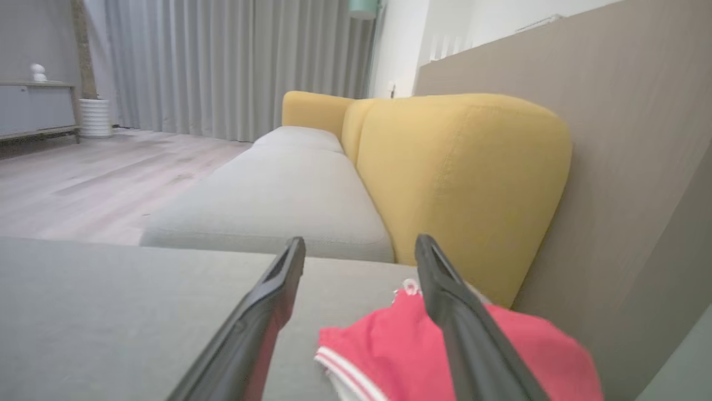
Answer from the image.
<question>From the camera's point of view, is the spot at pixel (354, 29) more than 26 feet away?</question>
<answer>no</answer>
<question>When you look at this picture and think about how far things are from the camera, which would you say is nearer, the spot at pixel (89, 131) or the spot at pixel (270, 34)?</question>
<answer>spot at pixel (89, 131)</answer>
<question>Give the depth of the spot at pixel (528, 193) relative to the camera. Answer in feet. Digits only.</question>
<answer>1.8</answer>
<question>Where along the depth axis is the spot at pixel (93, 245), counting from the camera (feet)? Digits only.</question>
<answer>1.3</answer>
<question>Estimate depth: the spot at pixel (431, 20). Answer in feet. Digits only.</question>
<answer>5.1</answer>
